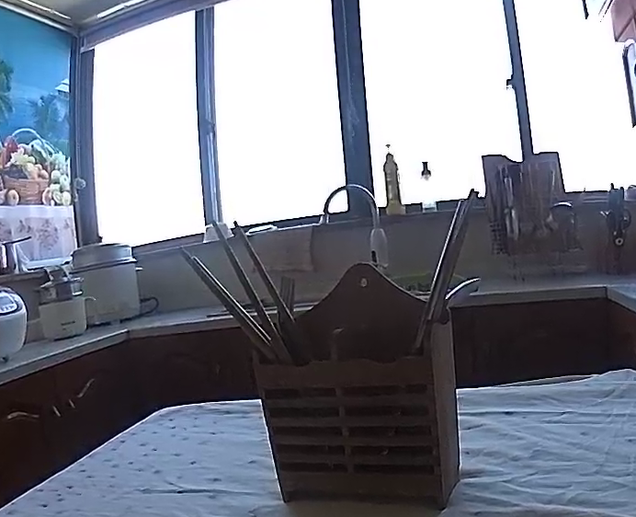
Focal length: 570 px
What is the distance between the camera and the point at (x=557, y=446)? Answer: 0.457 meters.
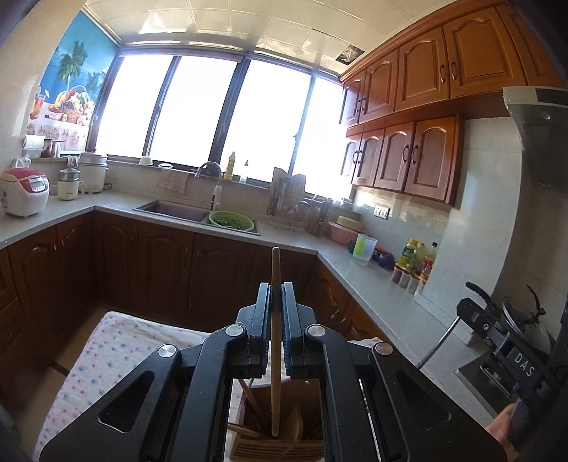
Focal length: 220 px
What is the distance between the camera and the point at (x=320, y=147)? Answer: 1.859 meters.
